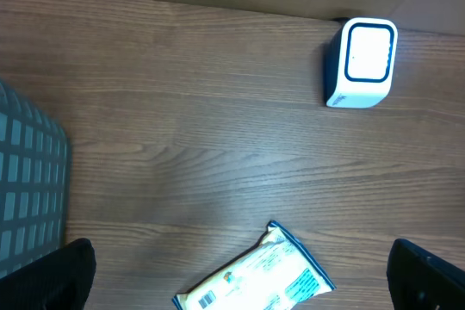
**Question:** Is the grey plastic basket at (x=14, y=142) found on the right side of the jaws from the camera's view? Return a boolean.
**Answer:** False

**Question:** Along the gripper's forward direction, how far do the fingertips have left to the grey plastic basket? Give it in cm.
**Answer:** Approx. 18 cm

**Question:** displacement to the white barcode scanner, fingertip origin, gripper axes
Give it in cm.
**Answer:** Right by 19 cm, then up by 2 cm, then forward by 37 cm

